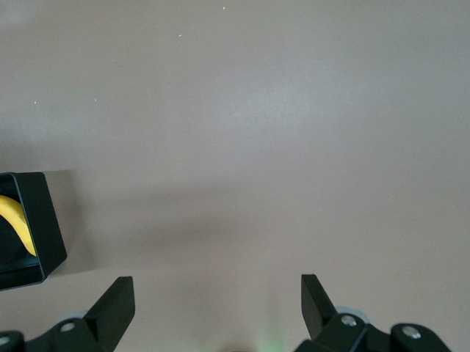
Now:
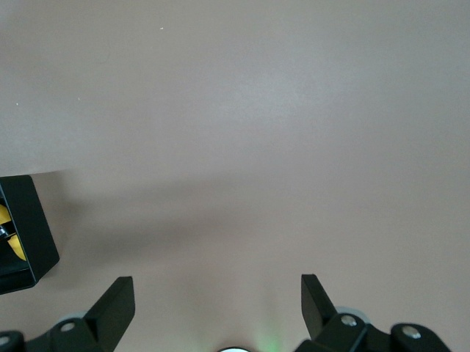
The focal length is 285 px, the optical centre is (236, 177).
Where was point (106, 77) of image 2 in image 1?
[123, 80]
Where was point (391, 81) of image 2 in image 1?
[401, 95]
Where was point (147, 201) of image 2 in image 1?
[157, 203]
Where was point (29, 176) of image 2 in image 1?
[42, 173]
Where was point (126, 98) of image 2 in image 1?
[142, 101]
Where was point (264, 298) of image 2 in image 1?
[268, 304]
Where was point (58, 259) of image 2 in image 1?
[66, 256]
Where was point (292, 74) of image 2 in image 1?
[304, 84]
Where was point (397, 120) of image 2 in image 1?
[405, 133]
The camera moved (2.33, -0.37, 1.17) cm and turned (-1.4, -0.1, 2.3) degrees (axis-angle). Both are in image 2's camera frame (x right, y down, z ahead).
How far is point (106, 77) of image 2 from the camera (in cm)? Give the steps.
Same point in image 1: (123, 80)
Lens distortion: small
Corrected for the turn = (123, 80) rotated by (1.4, 0.1, -2.3) degrees = (119, 77)
Shift in x = 119 - 106 = 13 px
Pixels from centre = 119 - 236 = -117 px
Depth = (focal length * move right - pixels from centre * move ahead) / shift = (285 * 2.33 - (-117) * 1.17) / 13 = (664.05 - (-136.89)) / 13 = 800.94 / 13 = 61.6 cm
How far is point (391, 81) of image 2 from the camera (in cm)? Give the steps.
Same point in image 1: (401, 95)
Lens distortion: small
Corrected for the turn = (401, 95) rotated by (1.4, 0.1, -2.3) degrees = (399, 81)
Shift in x = 399 - 391 = 8 px, too small to triangulate
Depth ≈ 62.7 cm
